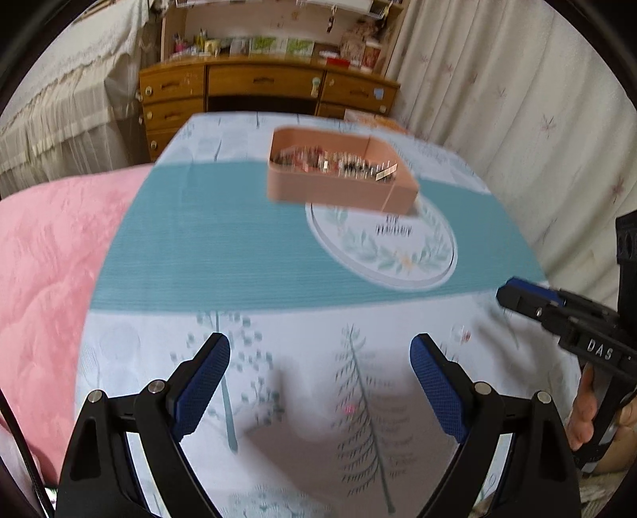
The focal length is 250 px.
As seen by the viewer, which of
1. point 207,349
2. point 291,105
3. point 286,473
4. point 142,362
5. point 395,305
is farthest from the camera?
point 291,105

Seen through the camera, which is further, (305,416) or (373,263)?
(373,263)

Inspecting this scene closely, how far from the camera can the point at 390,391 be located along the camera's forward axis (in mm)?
170

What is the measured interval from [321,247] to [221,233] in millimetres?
100

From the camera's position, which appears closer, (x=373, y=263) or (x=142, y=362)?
(x=142, y=362)

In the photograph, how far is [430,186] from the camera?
14.54 inches

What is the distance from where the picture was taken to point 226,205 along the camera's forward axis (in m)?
0.25

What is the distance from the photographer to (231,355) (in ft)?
0.54

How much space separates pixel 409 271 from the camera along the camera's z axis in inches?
9.66

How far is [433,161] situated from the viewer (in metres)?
0.45

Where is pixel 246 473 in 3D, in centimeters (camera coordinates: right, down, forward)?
(-4.7, 13.5, 11.7)

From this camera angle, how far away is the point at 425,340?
0.10 metres

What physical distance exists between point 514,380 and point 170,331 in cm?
34.4

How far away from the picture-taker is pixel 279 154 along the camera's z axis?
0.969ft

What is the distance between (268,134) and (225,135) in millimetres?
76

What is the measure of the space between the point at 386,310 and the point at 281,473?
0.16m

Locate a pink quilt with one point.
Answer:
(51, 279)

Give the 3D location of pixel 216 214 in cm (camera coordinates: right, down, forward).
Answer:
(-10.8, -6.0, 24.2)
